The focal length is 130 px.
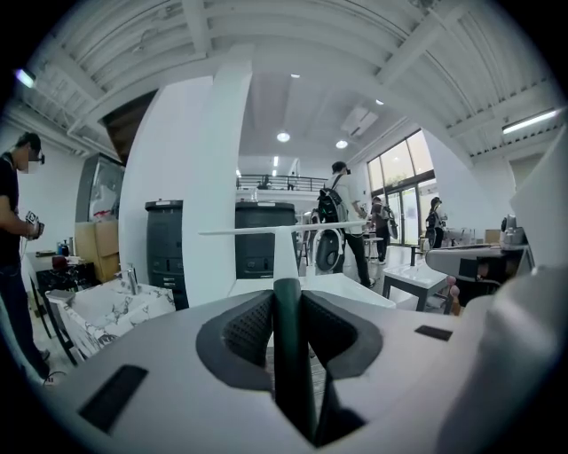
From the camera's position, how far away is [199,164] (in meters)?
0.56

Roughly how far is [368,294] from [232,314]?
0.72 meters

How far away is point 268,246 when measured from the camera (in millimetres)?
1006

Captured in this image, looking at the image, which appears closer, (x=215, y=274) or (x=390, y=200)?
(x=215, y=274)

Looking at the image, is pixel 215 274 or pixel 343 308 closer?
pixel 343 308

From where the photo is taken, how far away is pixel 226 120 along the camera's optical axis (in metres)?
0.58

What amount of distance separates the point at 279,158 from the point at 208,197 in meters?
6.02

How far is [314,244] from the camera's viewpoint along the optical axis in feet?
2.47

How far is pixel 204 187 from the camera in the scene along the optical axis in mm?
561

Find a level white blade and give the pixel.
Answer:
[267, 230]

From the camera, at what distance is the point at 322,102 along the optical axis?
355.8cm

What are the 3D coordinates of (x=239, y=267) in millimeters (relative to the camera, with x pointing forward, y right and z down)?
(961, -348, 321)

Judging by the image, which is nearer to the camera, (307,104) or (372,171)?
(307,104)

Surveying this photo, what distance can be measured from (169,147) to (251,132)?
17.466ft

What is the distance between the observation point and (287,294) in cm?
9.9

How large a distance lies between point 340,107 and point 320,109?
2.314 ft

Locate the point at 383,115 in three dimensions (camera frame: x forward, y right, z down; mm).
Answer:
(3549, 3766, -4193)

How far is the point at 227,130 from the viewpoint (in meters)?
0.58
